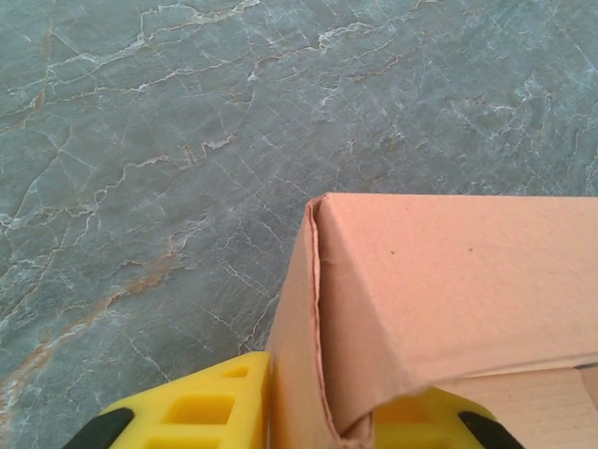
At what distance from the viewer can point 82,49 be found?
0.561 feet

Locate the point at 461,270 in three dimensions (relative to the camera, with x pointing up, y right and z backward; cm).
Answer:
(-0.8, 2.9, -6.9)

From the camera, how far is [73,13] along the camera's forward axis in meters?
0.176

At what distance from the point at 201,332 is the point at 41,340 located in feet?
0.179

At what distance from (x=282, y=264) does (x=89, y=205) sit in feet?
0.267

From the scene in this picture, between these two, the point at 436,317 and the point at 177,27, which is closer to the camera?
the point at 436,317

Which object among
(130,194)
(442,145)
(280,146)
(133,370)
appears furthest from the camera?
(442,145)

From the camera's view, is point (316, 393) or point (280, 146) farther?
point (280, 146)

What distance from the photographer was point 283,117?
0.623ft

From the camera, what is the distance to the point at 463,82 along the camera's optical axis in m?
0.236

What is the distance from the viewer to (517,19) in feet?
0.902

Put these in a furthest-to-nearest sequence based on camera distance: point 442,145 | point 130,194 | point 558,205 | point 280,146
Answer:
point 442,145 → point 280,146 → point 130,194 → point 558,205

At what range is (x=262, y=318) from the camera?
0.507ft

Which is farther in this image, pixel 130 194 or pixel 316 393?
pixel 130 194

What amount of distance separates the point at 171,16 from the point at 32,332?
157mm

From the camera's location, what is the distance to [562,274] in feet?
0.241

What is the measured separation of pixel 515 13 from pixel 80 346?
0.334 metres

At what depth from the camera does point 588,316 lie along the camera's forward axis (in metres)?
0.067

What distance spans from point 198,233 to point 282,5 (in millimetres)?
142

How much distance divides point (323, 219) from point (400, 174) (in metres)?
0.134

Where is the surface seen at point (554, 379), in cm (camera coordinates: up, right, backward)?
(-6.2, 10.3, -15.6)

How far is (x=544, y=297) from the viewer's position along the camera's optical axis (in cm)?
6.9

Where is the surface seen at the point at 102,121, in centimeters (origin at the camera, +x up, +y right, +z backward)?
(4.4, -8.5, -16.2)
